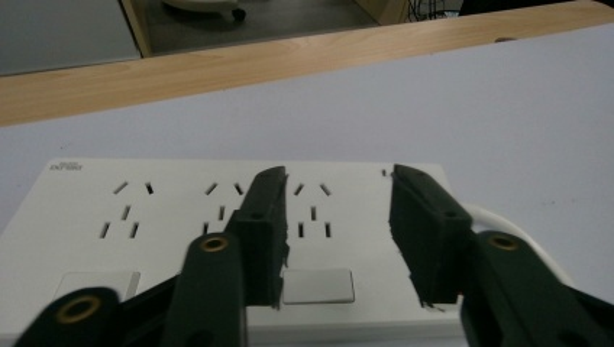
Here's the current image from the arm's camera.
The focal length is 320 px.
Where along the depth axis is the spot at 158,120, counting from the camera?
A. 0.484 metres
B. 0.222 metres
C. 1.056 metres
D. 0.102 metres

B.

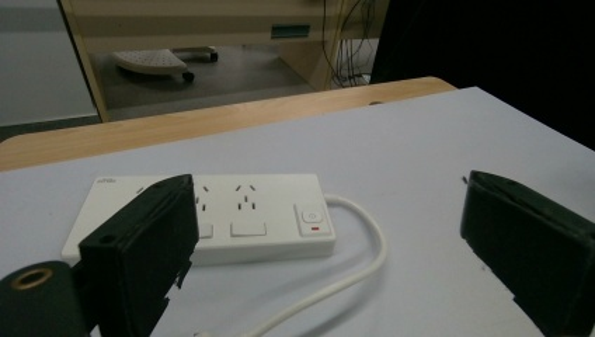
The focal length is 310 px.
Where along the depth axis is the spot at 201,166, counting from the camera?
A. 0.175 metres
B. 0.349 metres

B.

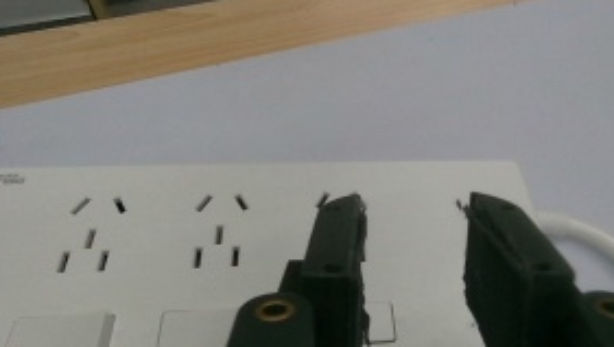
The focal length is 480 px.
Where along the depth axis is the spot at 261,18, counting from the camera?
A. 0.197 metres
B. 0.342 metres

B.

